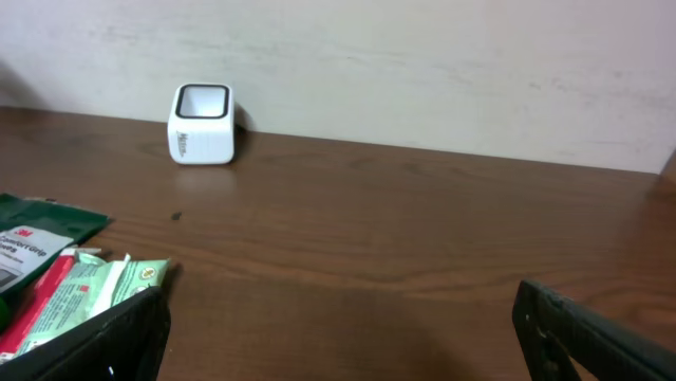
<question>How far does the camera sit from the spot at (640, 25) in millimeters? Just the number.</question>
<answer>501</answer>
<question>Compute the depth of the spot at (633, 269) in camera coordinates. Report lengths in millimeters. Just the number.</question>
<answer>381</answer>
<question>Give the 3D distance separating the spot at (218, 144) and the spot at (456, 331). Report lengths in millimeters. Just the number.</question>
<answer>379</answer>
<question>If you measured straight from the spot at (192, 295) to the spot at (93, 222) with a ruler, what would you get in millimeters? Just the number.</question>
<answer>158</answer>
